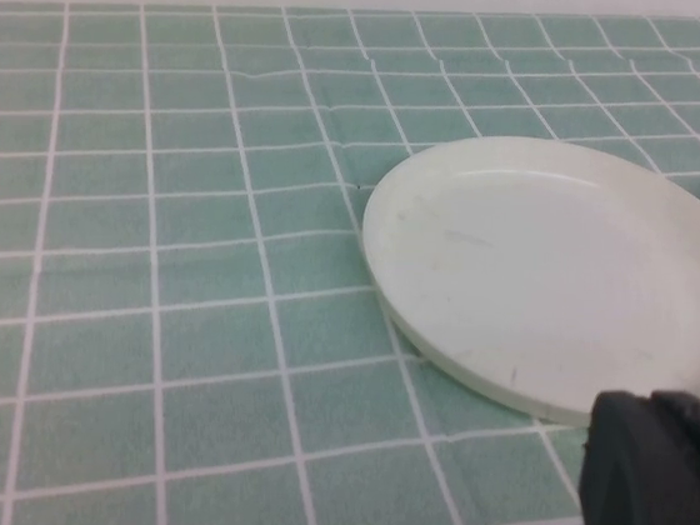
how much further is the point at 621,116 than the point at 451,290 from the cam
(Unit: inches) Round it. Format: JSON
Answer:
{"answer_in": 6}
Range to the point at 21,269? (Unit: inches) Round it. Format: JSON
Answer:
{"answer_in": 14}
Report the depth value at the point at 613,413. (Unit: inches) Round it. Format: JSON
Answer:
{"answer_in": 4}
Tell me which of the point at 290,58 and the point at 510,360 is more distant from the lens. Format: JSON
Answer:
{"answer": "point at 290,58"}
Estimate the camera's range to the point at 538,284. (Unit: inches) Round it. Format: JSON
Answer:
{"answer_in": 15}
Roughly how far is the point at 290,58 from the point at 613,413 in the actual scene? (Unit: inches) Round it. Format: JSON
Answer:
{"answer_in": 18}
